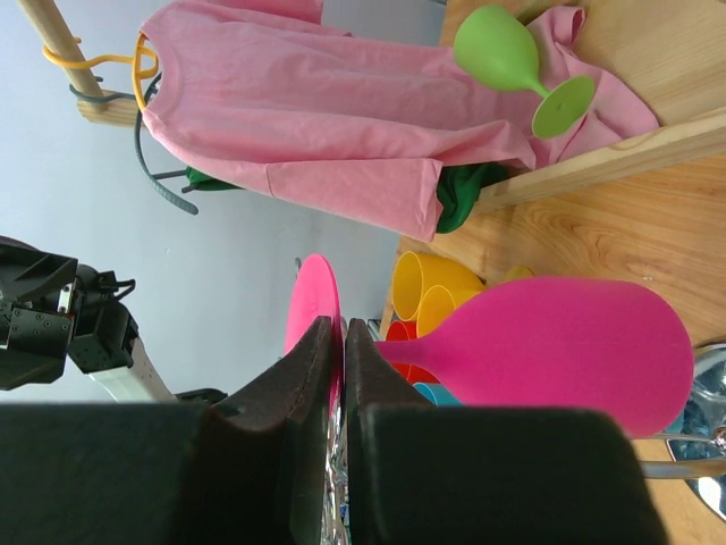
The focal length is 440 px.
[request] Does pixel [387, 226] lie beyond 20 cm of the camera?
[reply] yes
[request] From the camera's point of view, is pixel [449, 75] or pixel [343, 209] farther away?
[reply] pixel [449, 75]
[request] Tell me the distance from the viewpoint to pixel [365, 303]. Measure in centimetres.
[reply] 108.2
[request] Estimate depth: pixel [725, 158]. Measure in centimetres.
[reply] 36.1
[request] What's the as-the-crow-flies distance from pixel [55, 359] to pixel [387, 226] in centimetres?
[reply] 35.1
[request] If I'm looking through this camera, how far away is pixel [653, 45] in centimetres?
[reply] 42.1
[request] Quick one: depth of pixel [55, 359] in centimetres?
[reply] 40.6
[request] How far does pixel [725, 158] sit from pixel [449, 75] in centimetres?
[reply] 38.5
